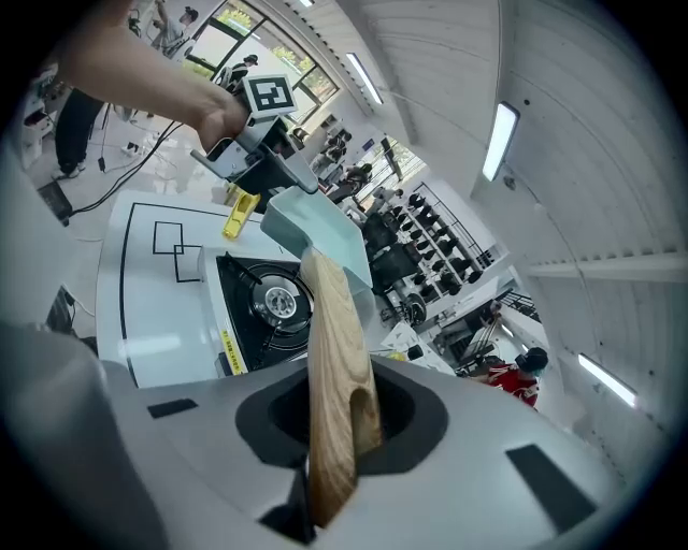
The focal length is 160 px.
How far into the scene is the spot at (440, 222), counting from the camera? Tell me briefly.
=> Looks like 8.9 feet.
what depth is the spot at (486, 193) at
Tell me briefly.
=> Depth: 7.6 feet.
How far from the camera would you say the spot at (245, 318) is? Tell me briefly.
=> 0.8 feet, roughly.
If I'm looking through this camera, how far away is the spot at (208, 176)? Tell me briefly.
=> 5.3 feet.
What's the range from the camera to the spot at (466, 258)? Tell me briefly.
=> Roughly 8.4 feet from the viewpoint.
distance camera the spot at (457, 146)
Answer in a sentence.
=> I'd estimate 6.8 feet.
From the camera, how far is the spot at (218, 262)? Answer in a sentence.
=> I'd say 0.8 feet.
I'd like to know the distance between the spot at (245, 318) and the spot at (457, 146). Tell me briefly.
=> Around 12.0 feet.
